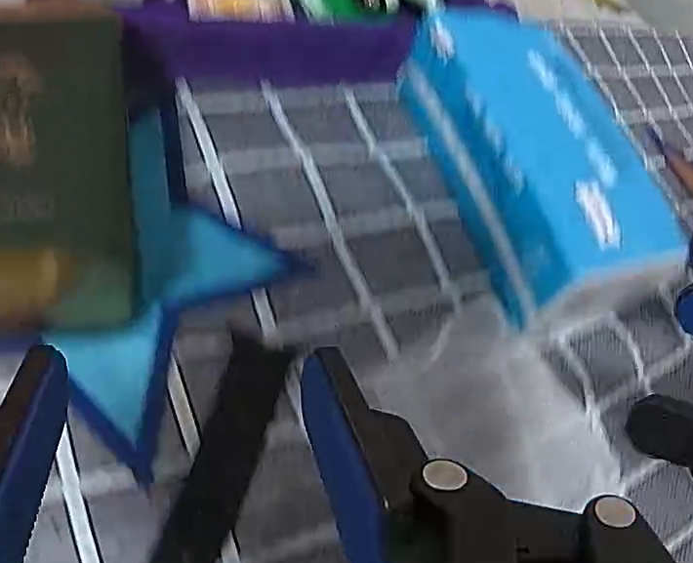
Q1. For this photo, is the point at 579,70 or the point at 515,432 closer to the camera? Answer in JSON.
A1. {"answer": "point at 515,432"}

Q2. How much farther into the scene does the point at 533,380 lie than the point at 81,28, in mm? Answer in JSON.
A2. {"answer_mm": 57}

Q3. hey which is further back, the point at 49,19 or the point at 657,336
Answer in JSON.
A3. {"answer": "point at 657,336"}

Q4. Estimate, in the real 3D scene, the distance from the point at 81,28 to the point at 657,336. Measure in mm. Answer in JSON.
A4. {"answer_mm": 309}

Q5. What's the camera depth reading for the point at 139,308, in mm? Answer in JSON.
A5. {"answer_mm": 211}

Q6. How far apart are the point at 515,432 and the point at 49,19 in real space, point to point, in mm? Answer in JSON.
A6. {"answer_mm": 246}

